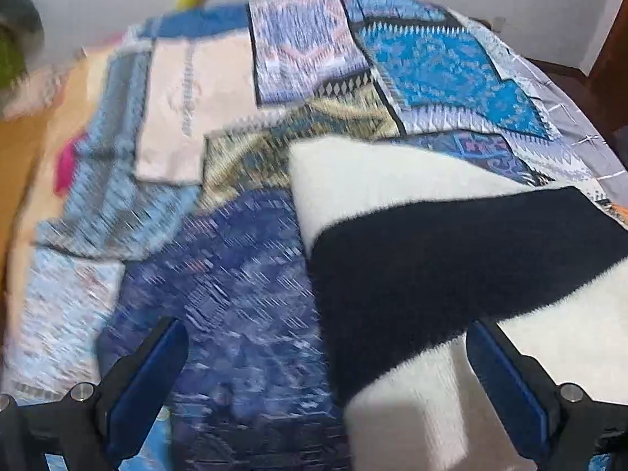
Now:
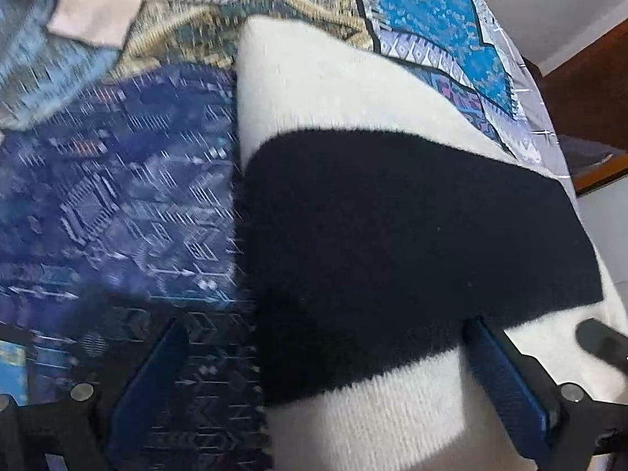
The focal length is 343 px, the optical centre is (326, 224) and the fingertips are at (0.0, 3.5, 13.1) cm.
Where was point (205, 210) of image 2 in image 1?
[293, 294]
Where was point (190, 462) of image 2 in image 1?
out of view
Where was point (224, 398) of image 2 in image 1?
[323, 424]
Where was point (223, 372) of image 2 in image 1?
[321, 405]
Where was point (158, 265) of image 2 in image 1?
[264, 336]
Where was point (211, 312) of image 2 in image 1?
[308, 363]
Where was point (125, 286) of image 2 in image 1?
[242, 354]
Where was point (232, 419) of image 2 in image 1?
[330, 437]
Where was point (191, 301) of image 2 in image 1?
[292, 358]
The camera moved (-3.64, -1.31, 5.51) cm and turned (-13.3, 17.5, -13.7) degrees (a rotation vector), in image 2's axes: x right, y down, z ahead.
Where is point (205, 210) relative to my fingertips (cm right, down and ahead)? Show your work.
In image 1: (293, 294)
Lens distortion: too large to triangulate
Depth ~ 15.9 cm
Right of the camera ~ -5.9 cm
Down from the camera ~ -0.7 cm
Offset = (right, down, depth) - fingertips = (-5.9, -0.7, 15.9) - (0.0, 3.5, 13.1) = (-5.9, -4.2, 2.8) cm
Between the fingers? no
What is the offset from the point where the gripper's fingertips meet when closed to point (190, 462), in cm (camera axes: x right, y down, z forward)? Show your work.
In image 1: out of view, so can't triangulate
Depth ~ 11.4 cm
Right of the camera ~ -5.9 cm
Down from the camera ~ 10.4 cm
Offset = (right, down, depth) - fingertips = (-5.9, 10.4, 11.4) - (0.0, 3.5, 13.1) = (-5.9, 6.9, -1.7) cm
Between the fingers? no
